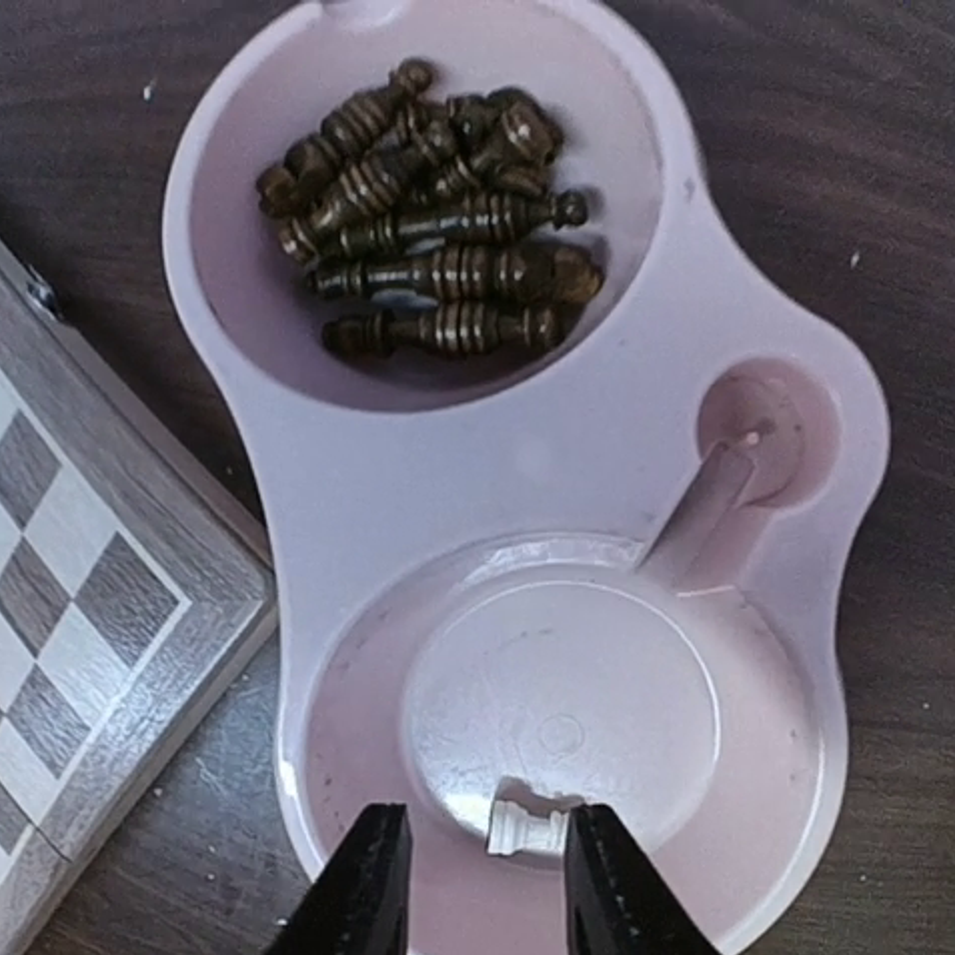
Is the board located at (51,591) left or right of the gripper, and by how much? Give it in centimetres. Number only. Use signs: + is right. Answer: -14.0
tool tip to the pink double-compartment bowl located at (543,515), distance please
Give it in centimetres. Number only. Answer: 7.1
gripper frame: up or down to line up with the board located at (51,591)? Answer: down
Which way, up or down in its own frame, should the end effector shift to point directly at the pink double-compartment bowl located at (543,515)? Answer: up
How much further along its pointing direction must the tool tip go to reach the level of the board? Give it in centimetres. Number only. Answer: 9.5
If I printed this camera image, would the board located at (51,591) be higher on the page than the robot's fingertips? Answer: yes
